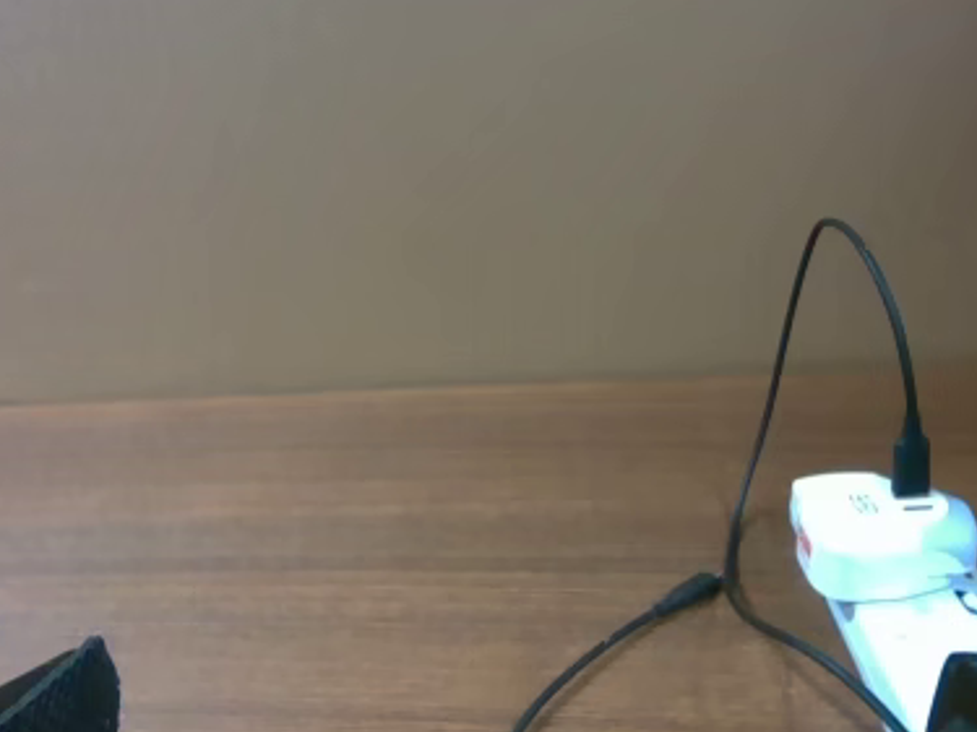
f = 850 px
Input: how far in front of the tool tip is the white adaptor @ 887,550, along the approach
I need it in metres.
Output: 0.204 metres
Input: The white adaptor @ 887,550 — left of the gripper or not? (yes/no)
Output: no
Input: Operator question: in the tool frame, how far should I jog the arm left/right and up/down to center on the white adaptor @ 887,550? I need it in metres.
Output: 0.142 metres to the right / 0.126 metres down
